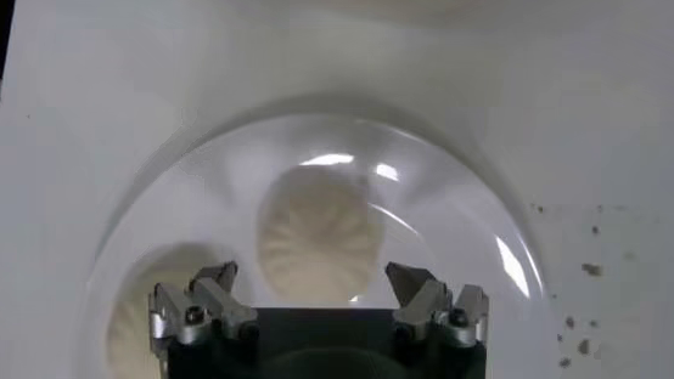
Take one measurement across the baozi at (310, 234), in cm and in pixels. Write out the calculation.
Actual span ≈ 8.9 cm
Opposite edges: (258, 234), (381, 234)
Span in the image = 381 - 258 = 123 px
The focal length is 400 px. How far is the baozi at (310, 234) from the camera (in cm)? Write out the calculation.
Distance from the camera = focal length · actual span / span in the image = 400 · 8.9 / 123 = 28.9 cm
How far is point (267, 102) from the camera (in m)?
0.294
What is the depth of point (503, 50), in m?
0.303
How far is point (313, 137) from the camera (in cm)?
27.4
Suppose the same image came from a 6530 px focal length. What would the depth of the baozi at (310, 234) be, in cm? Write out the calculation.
Distance from the camera = focal length · actual span / span in the image = 6530 · 8.9 / 123 = 472.5 cm
